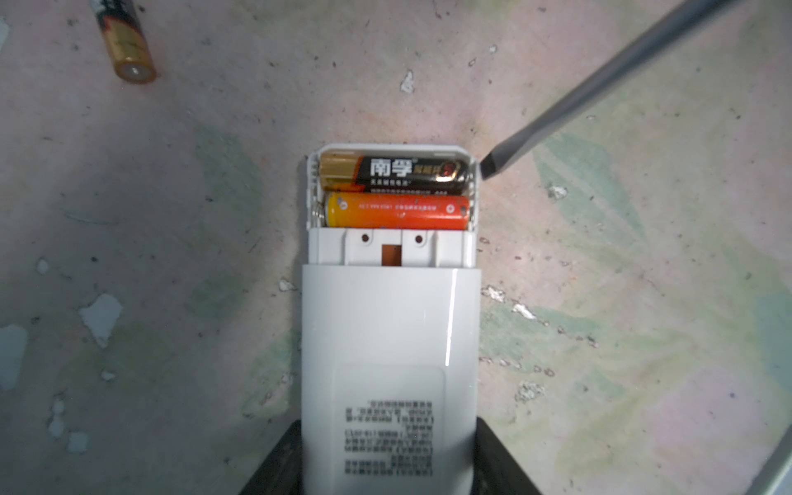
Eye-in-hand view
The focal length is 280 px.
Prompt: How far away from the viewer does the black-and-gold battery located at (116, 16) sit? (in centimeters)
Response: 8.4 centimeters, roughly.

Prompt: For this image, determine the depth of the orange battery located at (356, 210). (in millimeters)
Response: I'd estimate 82 millimeters.

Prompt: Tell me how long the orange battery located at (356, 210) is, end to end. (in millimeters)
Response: I'd put the orange battery located at (356, 210) at 43 millimeters.

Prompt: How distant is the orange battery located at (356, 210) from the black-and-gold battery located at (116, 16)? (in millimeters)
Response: ~91 millimeters

